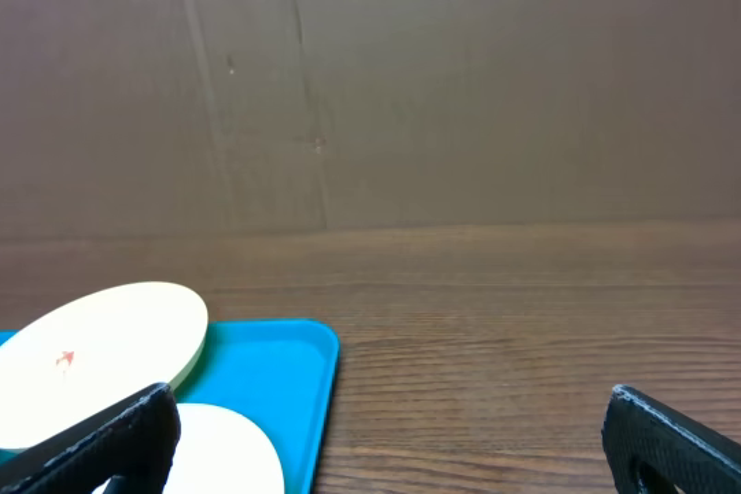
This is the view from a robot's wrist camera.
Question: With col = int(2 * x / width), which index would the white plate near <221, 453> get, column 1 or column 0?
Answer: column 0

Question: Which side of the image, right or left, is farther from the white plate near <221, 453>?
Answer: right

